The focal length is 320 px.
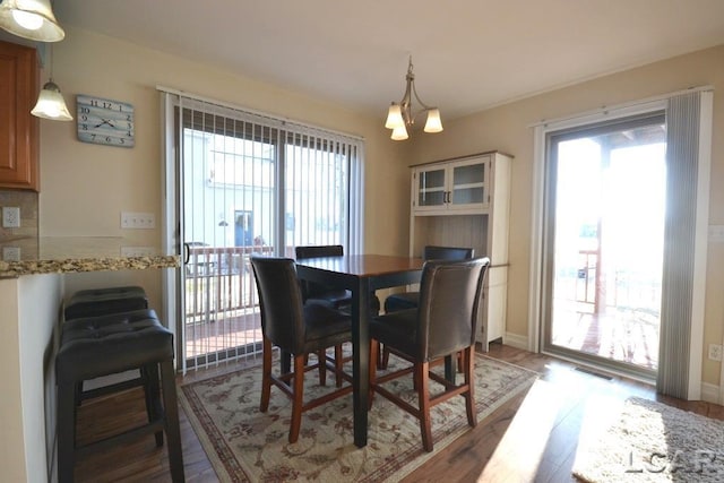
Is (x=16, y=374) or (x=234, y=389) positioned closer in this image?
(x=16, y=374)

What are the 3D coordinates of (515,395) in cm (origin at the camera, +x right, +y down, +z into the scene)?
(106, 107, 222)

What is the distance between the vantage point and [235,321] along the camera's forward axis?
9.08ft

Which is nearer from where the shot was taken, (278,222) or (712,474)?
(712,474)

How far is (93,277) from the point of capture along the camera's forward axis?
7.27 feet

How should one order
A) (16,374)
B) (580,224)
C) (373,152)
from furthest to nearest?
(373,152) → (580,224) → (16,374)

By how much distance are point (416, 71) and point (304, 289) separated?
2011mm

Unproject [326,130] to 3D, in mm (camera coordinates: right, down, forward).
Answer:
(-367, -1141, 3303)

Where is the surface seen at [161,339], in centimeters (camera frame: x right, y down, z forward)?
(-81, 40, 129)

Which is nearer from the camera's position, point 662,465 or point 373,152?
point 662,465

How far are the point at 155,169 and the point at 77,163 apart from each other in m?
0.44

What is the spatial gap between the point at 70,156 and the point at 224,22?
4.43ft

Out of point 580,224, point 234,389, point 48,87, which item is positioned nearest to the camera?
point 48,87

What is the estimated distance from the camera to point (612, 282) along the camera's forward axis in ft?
9.16

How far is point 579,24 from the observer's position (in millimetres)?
2010

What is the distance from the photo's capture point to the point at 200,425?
183 cm

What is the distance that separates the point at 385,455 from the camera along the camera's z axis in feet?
5.24

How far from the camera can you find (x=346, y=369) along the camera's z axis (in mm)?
2672

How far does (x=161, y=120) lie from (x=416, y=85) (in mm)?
2141

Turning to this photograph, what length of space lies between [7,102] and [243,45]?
54.6 inches

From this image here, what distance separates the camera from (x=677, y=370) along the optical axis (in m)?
2.25

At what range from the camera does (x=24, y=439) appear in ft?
2.89

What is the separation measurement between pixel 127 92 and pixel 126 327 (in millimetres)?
1821
